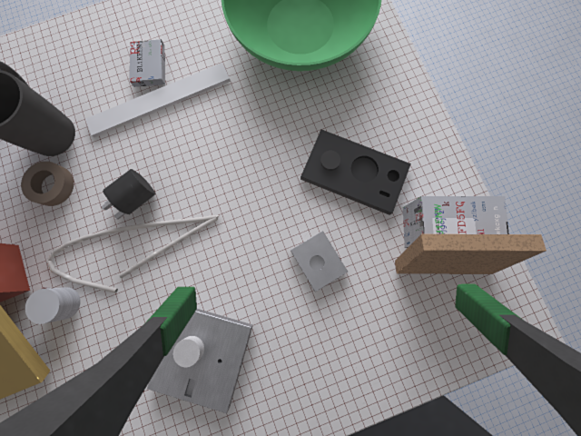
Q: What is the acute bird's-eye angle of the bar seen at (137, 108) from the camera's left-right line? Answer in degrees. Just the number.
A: 24
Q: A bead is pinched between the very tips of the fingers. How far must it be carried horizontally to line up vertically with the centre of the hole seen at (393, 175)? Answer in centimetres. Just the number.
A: 17.8
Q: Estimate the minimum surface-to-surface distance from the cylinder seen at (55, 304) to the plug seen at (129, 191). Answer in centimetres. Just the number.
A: 10.5
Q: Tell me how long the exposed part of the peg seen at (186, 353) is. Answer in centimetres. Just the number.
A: 1.9
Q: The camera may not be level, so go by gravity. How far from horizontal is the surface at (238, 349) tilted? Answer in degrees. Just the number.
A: 1
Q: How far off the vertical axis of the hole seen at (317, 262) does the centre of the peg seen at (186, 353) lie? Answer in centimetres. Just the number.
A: 18.2
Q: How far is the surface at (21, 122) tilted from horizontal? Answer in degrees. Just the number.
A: 89
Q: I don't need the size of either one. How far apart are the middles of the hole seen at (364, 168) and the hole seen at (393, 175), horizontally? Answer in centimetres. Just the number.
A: 3.8
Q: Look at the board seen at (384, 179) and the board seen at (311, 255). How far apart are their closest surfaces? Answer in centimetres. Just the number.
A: 5.5
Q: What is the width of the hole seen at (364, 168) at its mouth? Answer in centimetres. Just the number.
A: 3.6
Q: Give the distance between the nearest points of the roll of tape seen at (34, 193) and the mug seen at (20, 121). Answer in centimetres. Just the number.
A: 1.2
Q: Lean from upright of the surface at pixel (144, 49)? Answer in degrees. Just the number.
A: 90
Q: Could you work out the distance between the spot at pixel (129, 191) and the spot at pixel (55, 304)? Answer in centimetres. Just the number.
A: 15.6
